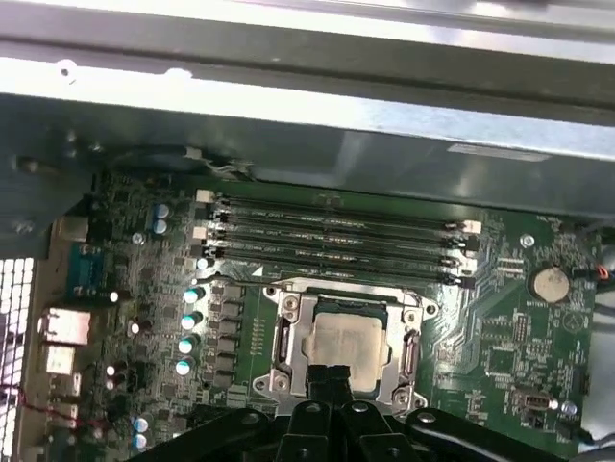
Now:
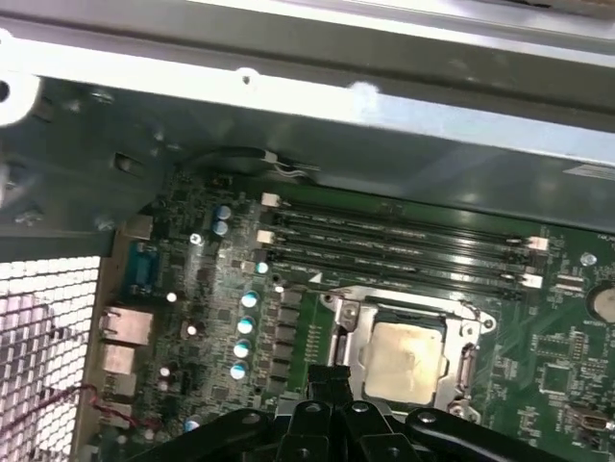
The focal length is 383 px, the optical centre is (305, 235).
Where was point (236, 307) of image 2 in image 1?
[181, 304]
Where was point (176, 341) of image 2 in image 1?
[123, 340]
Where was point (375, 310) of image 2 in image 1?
[316, 301]
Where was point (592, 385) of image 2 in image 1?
[537, 365]
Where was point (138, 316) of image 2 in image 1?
[77, 316]
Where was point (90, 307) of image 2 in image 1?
[25, 309]
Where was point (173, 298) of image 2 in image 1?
[115, 298]
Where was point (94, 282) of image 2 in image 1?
[28, 284]
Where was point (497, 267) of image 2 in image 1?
[436, 252]
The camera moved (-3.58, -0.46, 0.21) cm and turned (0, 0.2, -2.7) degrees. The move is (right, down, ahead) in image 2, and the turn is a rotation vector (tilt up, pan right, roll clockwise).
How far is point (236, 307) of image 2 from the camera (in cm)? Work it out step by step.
Same point in image 1: (181, 304)
Lens distortion: small
Without the rotation = (181, 304) rotated by (0, -0.2, 2.7) degrees = (176, 298)
Disparity in x = 176 - 236 = -60 px
Pixels from centre = 176 - 305 = -129 px
Depth = (focal length × move right - pixels from centre × move ahead) / disparity = (383 × (-3.58) - (-129) × 0.21) / (-60) = (-1371.14 - (-27.09)) / (-60) = -1344.05 / (-60) = 22.4 cm
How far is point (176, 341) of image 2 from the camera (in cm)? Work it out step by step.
Same point in image 1: (123, 340)
Lens distortion: small
Without the rotation = (123, 340) rotated by (0, -0.2, 2.7) degrees = (117, 331)
Disparity in x = 117 - 176 = -59 px
Pixels from centre = 117 - 305 = -188 px
Depth = (focal length × move right - pixels from centre × move ahead) / disparity = (383 × (-3.58) - (-188) × 0.21) / (-59) = (-1371.14 - (-39.48)) / (-59) = -1331.66 / (-59) = 22.6 cm
